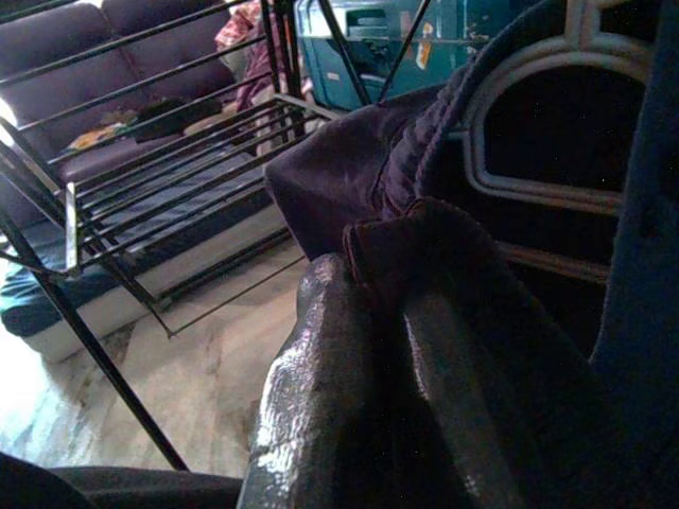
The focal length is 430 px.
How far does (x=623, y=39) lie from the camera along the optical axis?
0.121m

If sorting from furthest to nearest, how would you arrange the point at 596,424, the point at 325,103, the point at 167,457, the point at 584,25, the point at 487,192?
the point at 325,103 → the point at 167,457 → the point at 487,192 → the point at 584,25 → the point at 596,424

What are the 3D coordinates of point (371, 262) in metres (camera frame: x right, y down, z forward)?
(0.005, 0.001, 0.076)

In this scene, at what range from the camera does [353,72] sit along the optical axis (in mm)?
703

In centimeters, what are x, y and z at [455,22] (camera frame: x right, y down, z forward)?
(16.6, -35.1, 63.6)

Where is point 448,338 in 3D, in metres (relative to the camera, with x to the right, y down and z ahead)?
(0.016, 0.012, 0.065)

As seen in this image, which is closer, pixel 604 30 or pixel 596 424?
pixel 596 424

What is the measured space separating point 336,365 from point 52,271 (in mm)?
637

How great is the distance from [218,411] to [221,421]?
1.07 inches

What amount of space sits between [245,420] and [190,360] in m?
0.251

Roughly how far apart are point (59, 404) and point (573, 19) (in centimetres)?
123.7

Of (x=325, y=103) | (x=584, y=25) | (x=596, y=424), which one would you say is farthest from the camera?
(x=325, y=103)

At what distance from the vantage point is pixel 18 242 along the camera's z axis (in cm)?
57.8

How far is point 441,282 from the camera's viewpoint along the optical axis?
7.9 cm

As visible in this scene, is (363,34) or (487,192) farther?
(363,34)

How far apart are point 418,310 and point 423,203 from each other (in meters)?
0.025

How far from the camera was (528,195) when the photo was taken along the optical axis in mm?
152

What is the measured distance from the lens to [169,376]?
1046mm

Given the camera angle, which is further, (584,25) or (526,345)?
(584,25)

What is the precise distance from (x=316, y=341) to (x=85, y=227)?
75.8 centimetres

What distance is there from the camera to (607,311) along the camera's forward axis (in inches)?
4.90

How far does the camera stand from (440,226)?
0.270 ft

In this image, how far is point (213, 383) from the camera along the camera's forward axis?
3.303 ft
